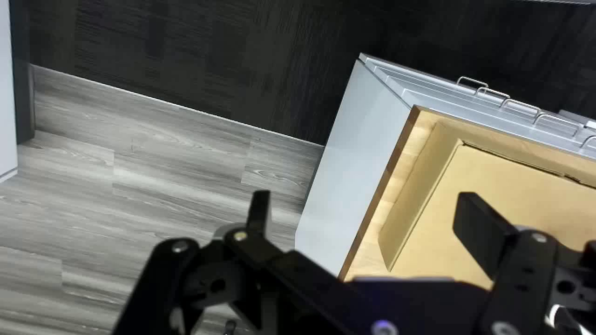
**Question:** What distance separates the spot at pixel x=75, y=57 from the camera in feet?
**Answer:** 4.2

**Question:** What is the distance between the camera and the spot at pixel x=253, y=142 in feet?
**Answer:** 4.7

**Question:** Which one is closer up, the spot at pixel x=418, y=97 or the spot at pixel x=260, y=94?
**Answer:** spot at pixel x=418, y=97

**Question:** What distance separates the spot at pixel x=569, y=166 from the camera in feet?
**Answer:** 1.5

**Question:** What is the distance between the camera and the spot at pixel x=52, y=144 in feet?
**Answer:** 4.7

